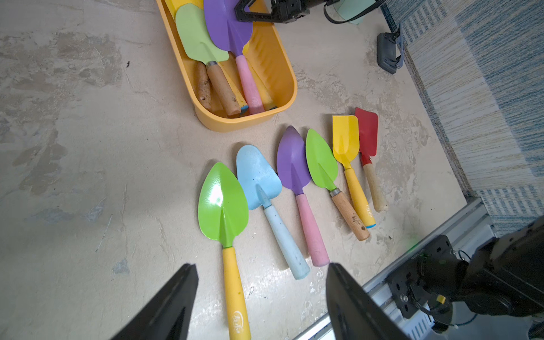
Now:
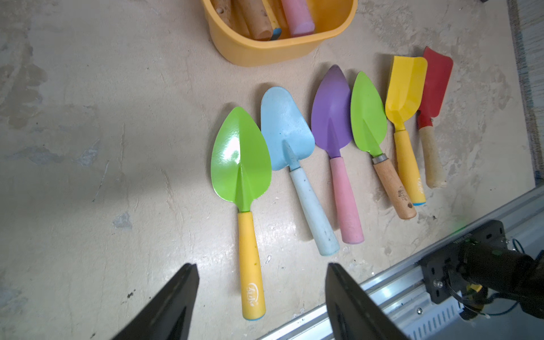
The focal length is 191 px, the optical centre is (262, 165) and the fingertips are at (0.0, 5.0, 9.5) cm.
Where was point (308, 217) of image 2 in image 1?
[281, 246]
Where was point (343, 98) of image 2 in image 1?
[300, 148]
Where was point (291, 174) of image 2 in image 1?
[264, 212]
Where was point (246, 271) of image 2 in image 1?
[231, 301]
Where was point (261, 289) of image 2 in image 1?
[245, 317]
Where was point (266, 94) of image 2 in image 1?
[240, 151]
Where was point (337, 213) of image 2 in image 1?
[306, 241]
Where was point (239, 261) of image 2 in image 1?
[225, 294]
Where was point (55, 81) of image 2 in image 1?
[73, 154]
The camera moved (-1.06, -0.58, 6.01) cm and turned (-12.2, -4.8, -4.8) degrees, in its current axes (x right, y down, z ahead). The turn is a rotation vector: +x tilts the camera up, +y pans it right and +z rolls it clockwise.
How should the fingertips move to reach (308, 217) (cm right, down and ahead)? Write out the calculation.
Match in image 1: (281, 246)
Lens distortion: small
With the camera's turn undone = (281, 246) rotated by (12.2, 4.8, 4.8) degrees = (291, 204)
Parallax in x = 291 - 308 = -17 px
Pixels from centre = 291 - 262 = 29 px
Depth = (focal length * move right - pixels from centre * move ahead) / parallax = (191 * (-1.06) - 29 * 6.01) / (-17) = (-202.46 - 174.29) / (-17) = -376.75 / (-17) = 22.2 cm
Right of the camera ~ 5.3 cm
Down from the camera ~ 5.7 cm
From the fingertips = (right, down, depth) - fingertips = (5.3, 5.7, 22.2) - (0.0, 5.0, 9.5) = (5.3, 0.7, 12.7) cm
If I closed now, would that point be between the fingertips? no
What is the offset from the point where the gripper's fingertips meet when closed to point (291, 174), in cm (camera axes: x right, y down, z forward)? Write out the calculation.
Match in image 1: (264, 212)
Lens distortion: small
With the camera's turn undone = (264, 212) rotated by (12.2, 4.8, 4.8) degrees = (278, 171)
Parallax in x = 278 - 291 = -13 px
Pixels from centre = 278 - 262 = 16 px
Depth = (focal length * move right - pixels from centre * move ahead) / parallax = (191 * (-1.06) - 16 * 6.01) / (-13) = (-202.46 - 96.16) / (-13) = -298.62 / (-13) = 23.0 cm
Right of the camera = (x - centre x) * depth / focal length = (291 - 262) * 23.0 / 191 = 3.5 cm
Down from the camera = (y - centre y) * depth / focal length = (174 - 165) * 23.0 / 191 = 1.1 cm
From the fingertips = (right, down, depth) - fingertips = (3.5, 1.1, 23.0) - (0.0, 5.0, 9.5) = (3.5, -3.9, 13.5) cm
If I closed now, would that point be between the fingertips? no
